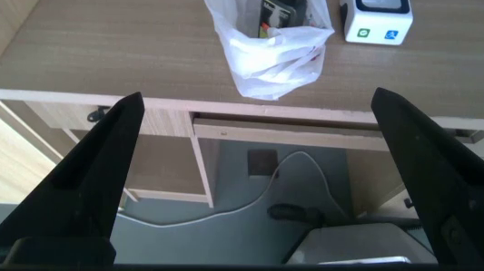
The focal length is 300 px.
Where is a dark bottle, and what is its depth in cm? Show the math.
Location: (284, 4)
Opposite edges: (261, 1), (306, 5)
Size in the image = sqrt((306 - 261)^2 + (5 - 1)^2) = 45 px
Real size: about 6.6 cm
Distance from the camera = focal length * real size / size in the image = 300 * 6.6 / 45 = 44.0 cm
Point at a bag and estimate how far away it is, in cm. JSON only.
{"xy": [276, 63], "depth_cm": 39.8}
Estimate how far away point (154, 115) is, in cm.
52.4
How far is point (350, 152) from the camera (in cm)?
113.5
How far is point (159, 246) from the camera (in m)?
1.014
